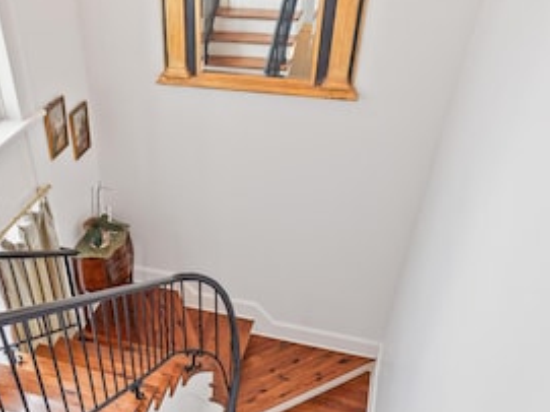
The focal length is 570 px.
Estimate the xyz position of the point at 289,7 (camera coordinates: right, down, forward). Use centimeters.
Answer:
(6, -133, 422)

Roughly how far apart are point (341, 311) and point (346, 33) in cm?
215

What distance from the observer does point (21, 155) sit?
3490mm

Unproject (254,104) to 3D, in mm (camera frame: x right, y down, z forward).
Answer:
(-171, -676, 4092)

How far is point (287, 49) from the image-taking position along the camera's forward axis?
4.30 metres

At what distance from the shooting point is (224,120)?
13.8 ft

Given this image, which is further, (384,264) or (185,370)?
(384,264)

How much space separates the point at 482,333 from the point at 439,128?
2215 mm

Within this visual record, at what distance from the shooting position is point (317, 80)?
3.96 m

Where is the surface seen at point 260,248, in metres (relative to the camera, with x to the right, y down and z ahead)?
(-0.14, 0.36, 4.66)

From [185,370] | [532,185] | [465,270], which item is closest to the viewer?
[532,185]

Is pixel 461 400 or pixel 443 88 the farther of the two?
pixel 443 88

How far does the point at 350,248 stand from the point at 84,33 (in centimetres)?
250

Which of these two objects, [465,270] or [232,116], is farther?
[232,116]

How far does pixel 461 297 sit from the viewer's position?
233cm

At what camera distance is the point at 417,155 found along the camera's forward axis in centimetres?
405

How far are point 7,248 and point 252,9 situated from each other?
2.55 m

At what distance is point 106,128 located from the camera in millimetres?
4403

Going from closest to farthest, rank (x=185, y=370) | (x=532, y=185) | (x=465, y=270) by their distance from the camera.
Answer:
1. (x=532, y=185)
2. (x=465, y=270)
3. (x=185, y=370)

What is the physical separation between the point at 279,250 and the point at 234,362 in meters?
1.00

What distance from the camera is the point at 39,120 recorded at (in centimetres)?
363

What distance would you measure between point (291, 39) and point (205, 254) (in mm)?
1792

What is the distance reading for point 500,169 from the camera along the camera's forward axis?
7.35 feet
